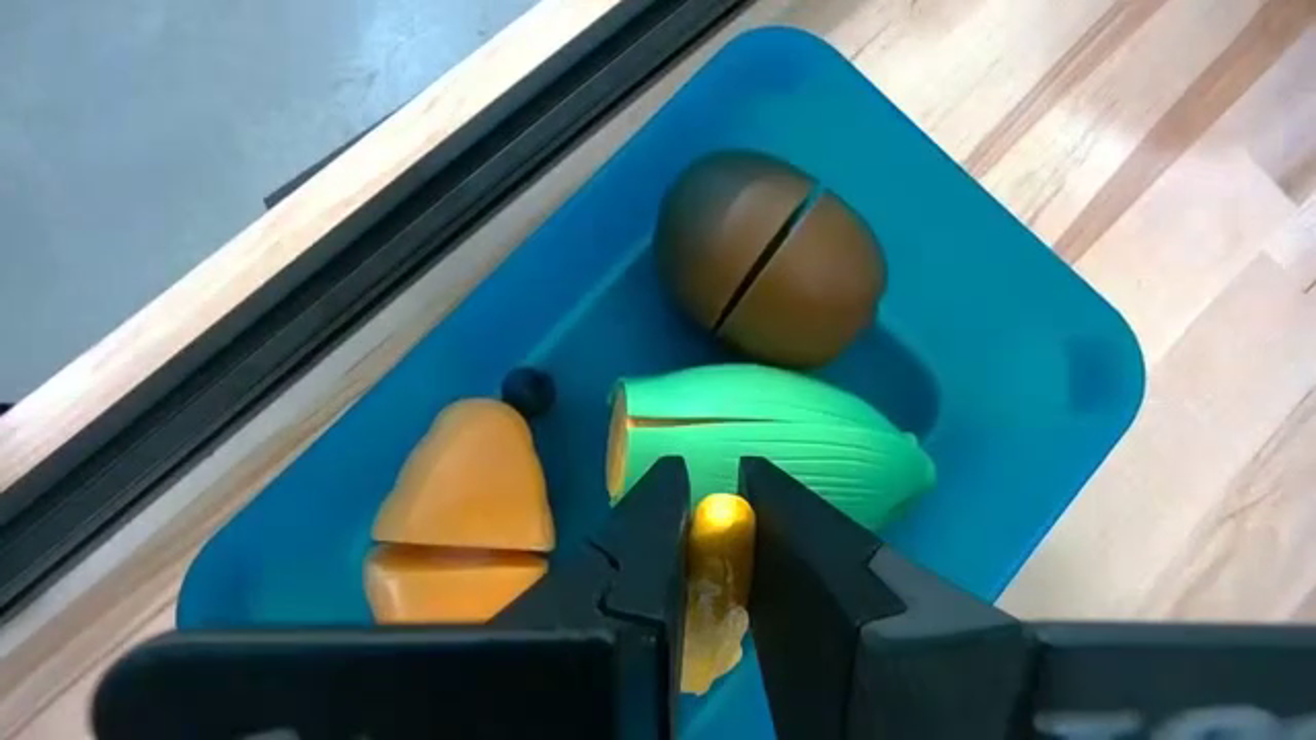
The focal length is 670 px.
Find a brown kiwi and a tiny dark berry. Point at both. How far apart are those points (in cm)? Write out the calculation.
Brown kiwi: at (772, 245), depth ≈ 16.9 cm
Tiny dark berry: at (531, 387), depth ≈ 19.7 cm
Difference in the image plane ≈ 7.6 cm
Depth difference = 19.7 - 16.9 = 2.8 cm
Straight-line distance = sqrt(difference in the image plane^2 + depth difference^2) = sqrt(7.6^2 + 2.8^2) = 8.1 cm
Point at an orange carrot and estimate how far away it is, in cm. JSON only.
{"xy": [463, 504], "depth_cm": 16.1}
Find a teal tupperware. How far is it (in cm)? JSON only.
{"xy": [1029, 352], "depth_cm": 17.6}
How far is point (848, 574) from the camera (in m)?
0.067
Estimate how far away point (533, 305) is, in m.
0.179
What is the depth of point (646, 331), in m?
0.208
